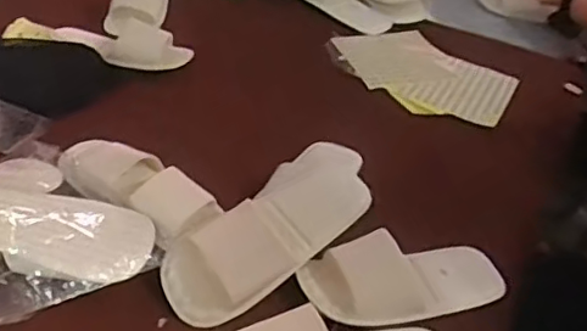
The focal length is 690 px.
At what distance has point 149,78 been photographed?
3.677 feet

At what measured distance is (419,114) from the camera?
3.785ft

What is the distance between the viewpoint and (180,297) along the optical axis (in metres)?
0.767

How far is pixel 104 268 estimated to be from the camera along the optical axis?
0.711 m

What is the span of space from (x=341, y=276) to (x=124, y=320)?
0.815 feet

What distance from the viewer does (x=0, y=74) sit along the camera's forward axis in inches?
38.48

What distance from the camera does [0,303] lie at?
0.640 m

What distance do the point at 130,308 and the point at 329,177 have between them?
29.1 cm

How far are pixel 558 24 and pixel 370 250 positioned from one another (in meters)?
1.009

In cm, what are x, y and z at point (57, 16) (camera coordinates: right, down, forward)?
(-42.6, -27.1, 119.8)

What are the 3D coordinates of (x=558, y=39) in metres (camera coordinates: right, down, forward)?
(0.566, -0.279, 1.643)

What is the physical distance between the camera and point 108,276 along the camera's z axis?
2.318 ft

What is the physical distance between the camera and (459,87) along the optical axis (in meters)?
1.202

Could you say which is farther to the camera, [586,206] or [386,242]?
[586,206]

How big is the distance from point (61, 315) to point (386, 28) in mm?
899

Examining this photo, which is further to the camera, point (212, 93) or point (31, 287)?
point (212, 93)

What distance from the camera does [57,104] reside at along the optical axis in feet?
3.375

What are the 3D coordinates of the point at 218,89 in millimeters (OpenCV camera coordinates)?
(-126, -127, 1152)

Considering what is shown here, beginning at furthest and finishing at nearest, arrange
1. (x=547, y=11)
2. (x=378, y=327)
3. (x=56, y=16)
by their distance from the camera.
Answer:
(x=547, y=11) → (x=56, y=16) → (x=378, y=327)

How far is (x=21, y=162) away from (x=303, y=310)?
1.345 feet

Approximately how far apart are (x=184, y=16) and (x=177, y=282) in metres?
0.603

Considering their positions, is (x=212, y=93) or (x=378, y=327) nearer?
(x=378, y=327)

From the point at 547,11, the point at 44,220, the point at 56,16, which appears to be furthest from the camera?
the point at 547,11
